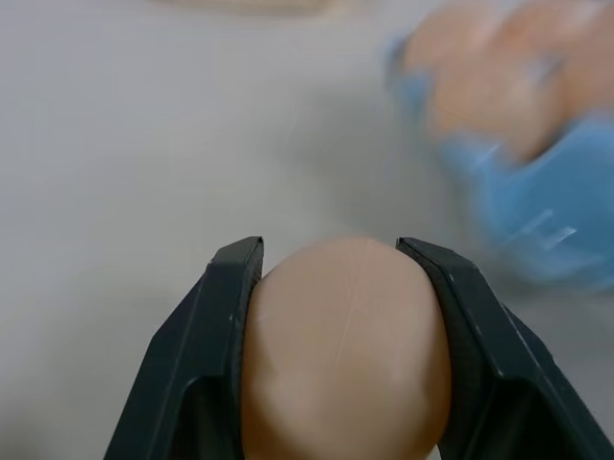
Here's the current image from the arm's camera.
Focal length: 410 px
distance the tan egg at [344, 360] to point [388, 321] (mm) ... 10
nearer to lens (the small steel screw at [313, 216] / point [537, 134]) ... not in frame
